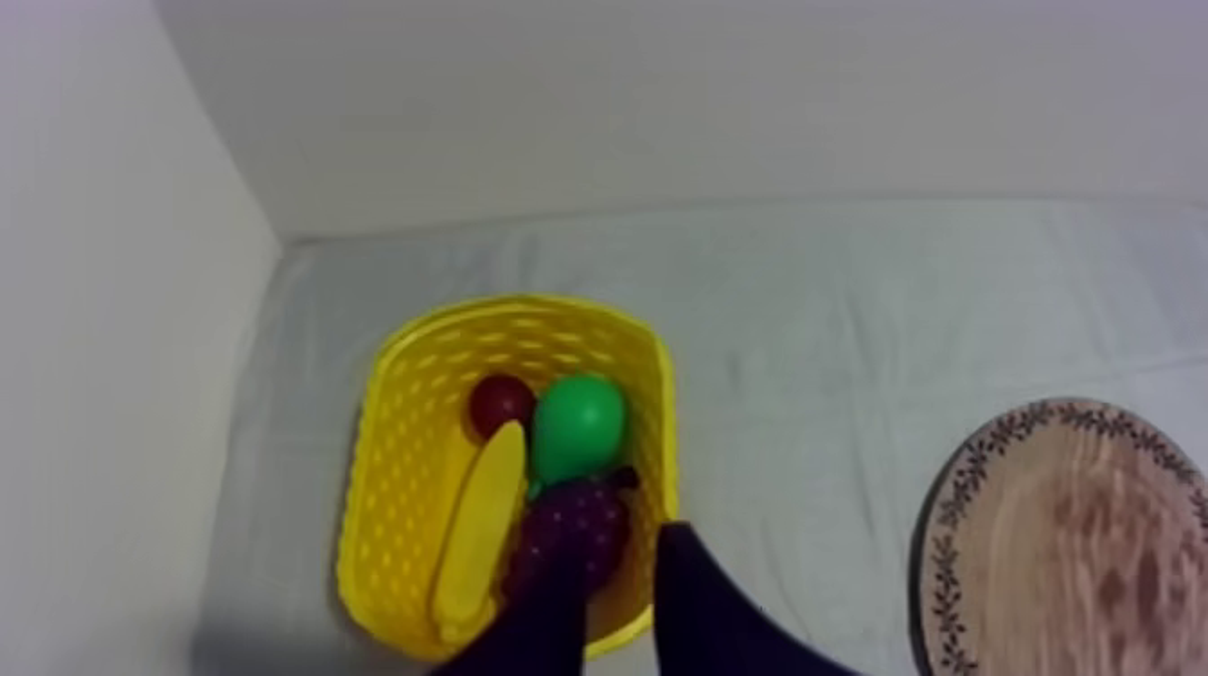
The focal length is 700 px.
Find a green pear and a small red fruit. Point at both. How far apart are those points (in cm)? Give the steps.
Green pear: at (577, 423), depth ≈ 45.1 cm
Small red fruit: at (500, 400), depth ≈ 48.2 cm
Difference in the image plane ≈ 5.6 cm
Depth difference = 48.2 − 45.1 = 3.1 cm
Distance = √(difference in the image plane² + depth difference²) = √(5.6² + 3.1²) = 6.4 cm
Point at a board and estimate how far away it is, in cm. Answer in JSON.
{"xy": [1079, 542], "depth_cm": 42.0}
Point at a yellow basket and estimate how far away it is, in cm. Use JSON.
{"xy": [399, 450], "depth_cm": 43.3}
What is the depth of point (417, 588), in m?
0.418
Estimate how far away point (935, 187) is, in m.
0.595
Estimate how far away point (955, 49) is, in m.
0.466
